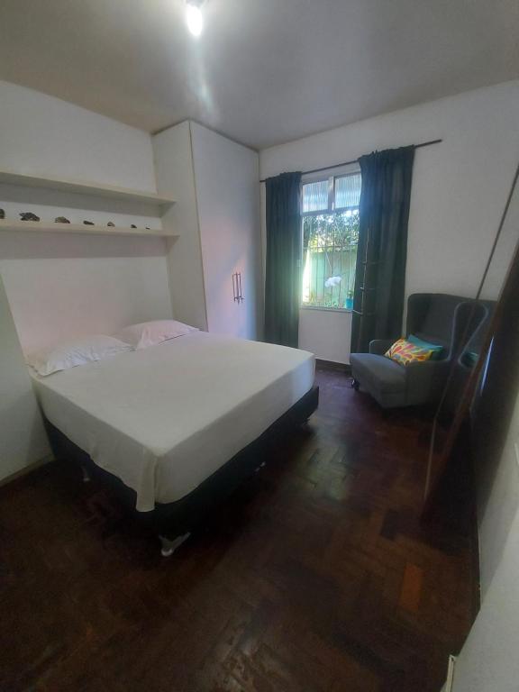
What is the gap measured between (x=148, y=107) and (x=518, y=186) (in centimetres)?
319

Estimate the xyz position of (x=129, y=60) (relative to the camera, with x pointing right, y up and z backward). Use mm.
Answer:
(-898, 1967, -1884)

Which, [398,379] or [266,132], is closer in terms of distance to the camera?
[398,379]

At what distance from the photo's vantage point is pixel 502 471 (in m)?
1.29

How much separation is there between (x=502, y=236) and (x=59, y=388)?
367 centimetres

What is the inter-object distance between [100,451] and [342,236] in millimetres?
3231

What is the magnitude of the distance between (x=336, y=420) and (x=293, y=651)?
163 cm

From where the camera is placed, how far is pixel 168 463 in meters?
1.22

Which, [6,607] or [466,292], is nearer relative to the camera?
[6,607]

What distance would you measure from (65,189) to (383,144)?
10.0ft

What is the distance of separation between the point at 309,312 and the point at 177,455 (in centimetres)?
285

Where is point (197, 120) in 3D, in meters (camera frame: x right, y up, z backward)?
(-0.61, 2.23, -2.70)

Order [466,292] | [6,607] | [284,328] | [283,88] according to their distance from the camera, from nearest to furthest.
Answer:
[6,607] < [283,88] < [466,292] < [284,328]

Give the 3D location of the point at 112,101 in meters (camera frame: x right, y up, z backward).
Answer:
(-1.26, 2.10, -2.34)

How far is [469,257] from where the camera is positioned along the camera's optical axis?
2.58 metres

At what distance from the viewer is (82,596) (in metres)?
1.21

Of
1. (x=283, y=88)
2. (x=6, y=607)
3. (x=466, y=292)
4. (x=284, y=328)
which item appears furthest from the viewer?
(x=284, y=328)

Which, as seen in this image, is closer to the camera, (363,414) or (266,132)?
(363,414)

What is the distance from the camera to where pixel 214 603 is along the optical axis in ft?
3.86

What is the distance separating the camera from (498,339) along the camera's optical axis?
179 cm

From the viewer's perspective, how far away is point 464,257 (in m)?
2.60

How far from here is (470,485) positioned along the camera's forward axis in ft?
5.72

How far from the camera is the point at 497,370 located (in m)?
1.75
